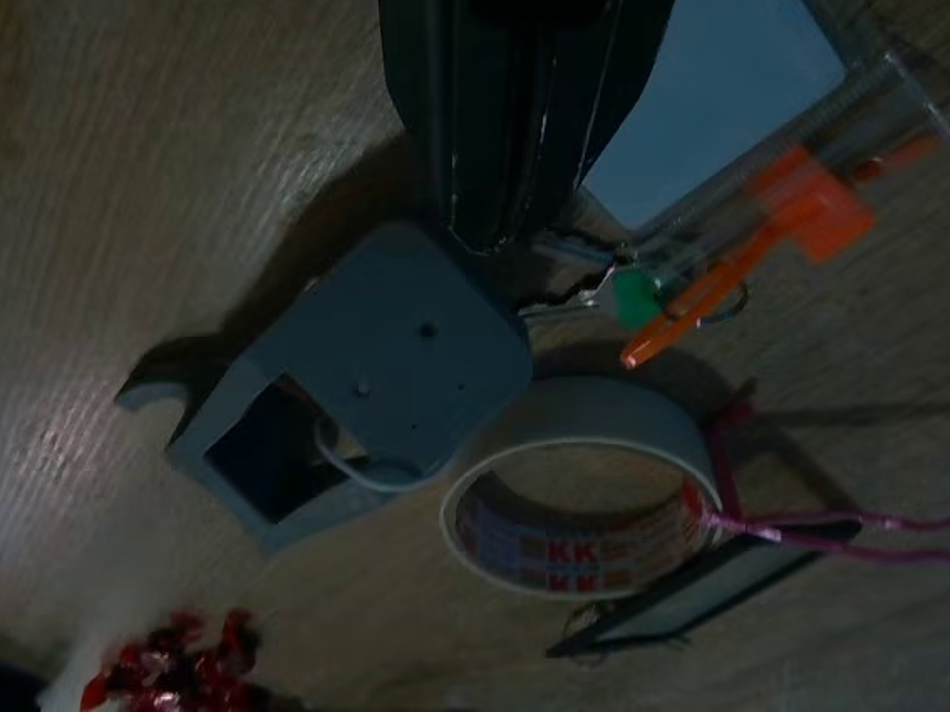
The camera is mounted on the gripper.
**In pixel coordinates with the origin at the top-left and y increasing downward, which has the larger y value: the grey block at x=374, y=362 or the orange clip? Return JSON.**
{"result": "the grey block"}

**After a quarter turn clockwise of the image, which of the orange clip or the grey block at x=374, y=362 lies closer to the right edge? Return JSON.**
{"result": "the orange clip"}

**Suppose this photo were printed on window glass so it reads correctly from indoors. Seen from outdoors, is the grey block at x=374, y=362 to the right or left of the orange clip? Return JSON.**
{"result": "right"}

**If the robot was trying to centre the orange clip, did its aim overshoot to the left? Return JSON.**
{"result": "yes"}

**In a swap of the grey block at x=374, y=362 and the green tag at x=635, y=299, is the green tag at x=635, y=299's trip across the image toward the left or right? Return JSON.**
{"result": "left"}

